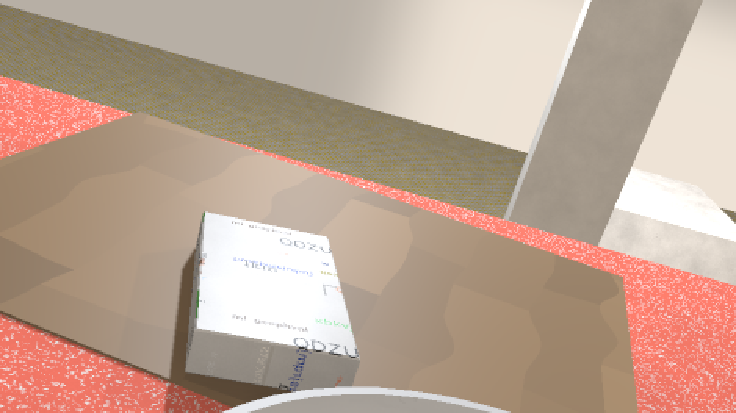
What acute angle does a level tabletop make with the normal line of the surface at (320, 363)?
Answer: 0 degrees
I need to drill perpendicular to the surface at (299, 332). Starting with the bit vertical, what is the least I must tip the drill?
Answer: 0 degrees
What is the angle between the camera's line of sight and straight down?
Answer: 72 degrees
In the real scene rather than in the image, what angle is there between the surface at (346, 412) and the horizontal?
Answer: 32 degrees
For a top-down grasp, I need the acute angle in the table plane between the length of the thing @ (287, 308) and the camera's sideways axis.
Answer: 81 degrees
